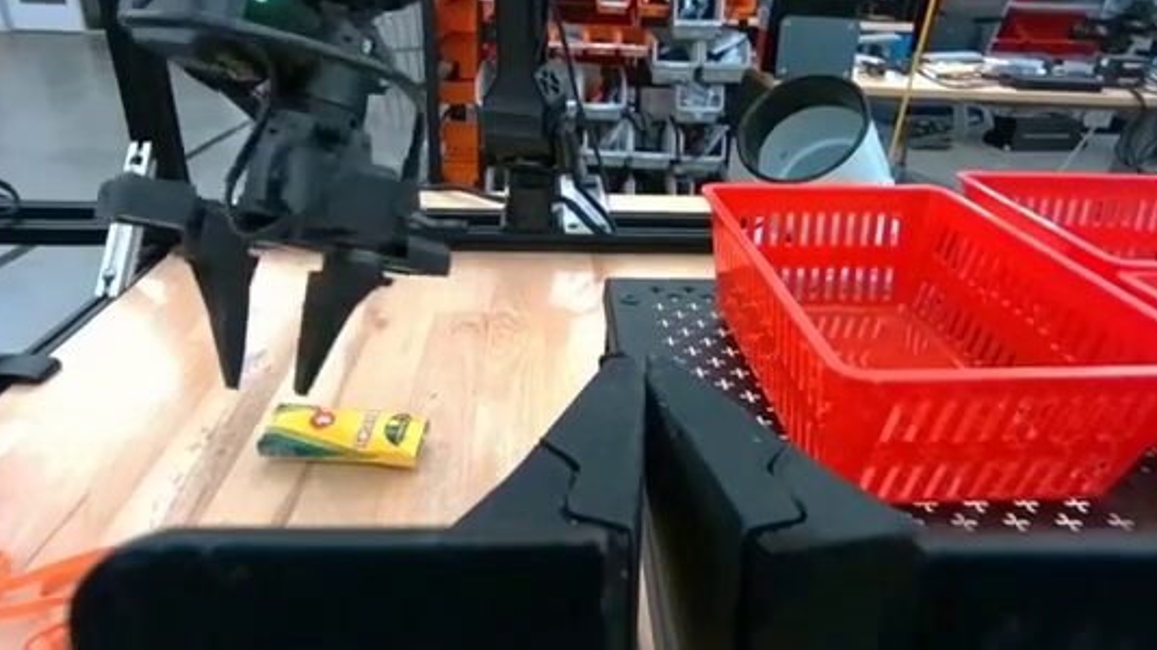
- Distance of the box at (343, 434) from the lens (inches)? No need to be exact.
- Roughly 16 inches.
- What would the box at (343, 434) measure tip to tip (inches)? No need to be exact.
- Roughly 4 inches.
